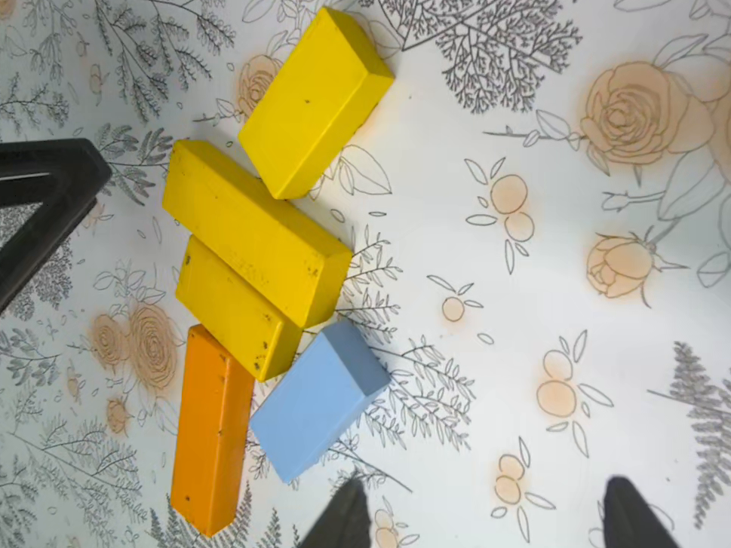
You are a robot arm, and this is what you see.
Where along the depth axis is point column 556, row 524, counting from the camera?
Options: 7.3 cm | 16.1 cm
16.1 cm
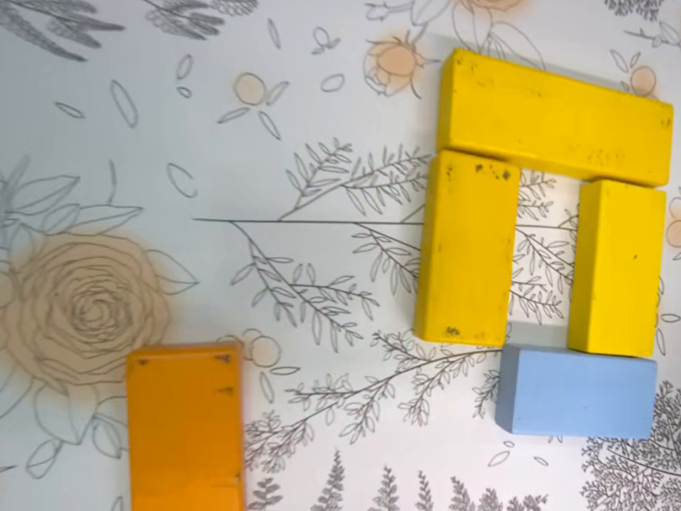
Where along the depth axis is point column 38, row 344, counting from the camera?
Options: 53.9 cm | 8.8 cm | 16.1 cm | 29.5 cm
16.1 cm
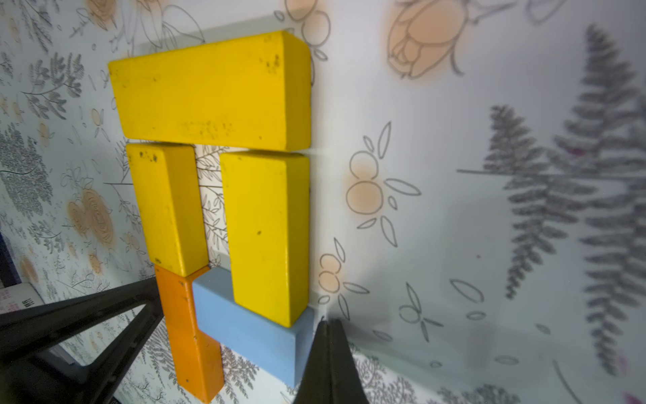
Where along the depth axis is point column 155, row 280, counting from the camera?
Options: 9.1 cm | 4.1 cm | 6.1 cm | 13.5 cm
13.5 cm
